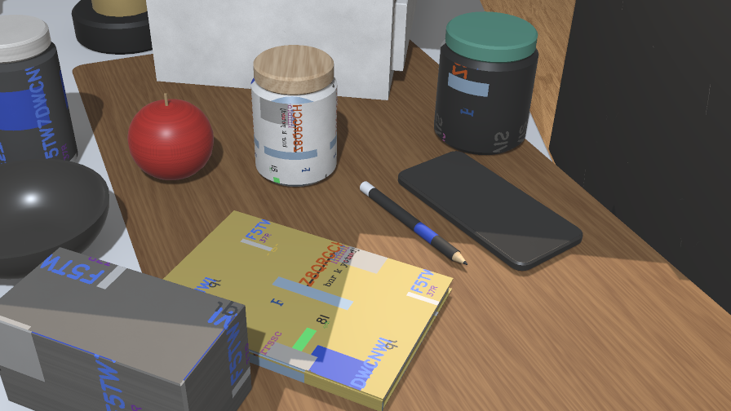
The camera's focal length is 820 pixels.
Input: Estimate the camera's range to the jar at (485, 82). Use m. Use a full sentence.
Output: The camera is separated from the jar at (485, 82) by 0.682 metres.
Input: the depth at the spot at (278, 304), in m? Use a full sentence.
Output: The depth of the spot at (278, 304) is 0.546 metres.
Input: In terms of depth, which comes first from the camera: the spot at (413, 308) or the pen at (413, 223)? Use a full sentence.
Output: Of the spot at (413, 308) and the pen at (413, 223), the camera is closer to the spot at (413, 308).
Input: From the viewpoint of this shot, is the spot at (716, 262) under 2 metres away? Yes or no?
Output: Yes.
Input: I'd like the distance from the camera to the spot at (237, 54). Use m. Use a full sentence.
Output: Looking through the camera, the spot at (237, 54) is about 0.800 metres away.
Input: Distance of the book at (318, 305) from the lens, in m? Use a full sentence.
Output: The book at (318, 305) has a depth from the camera of 0.546 metres.
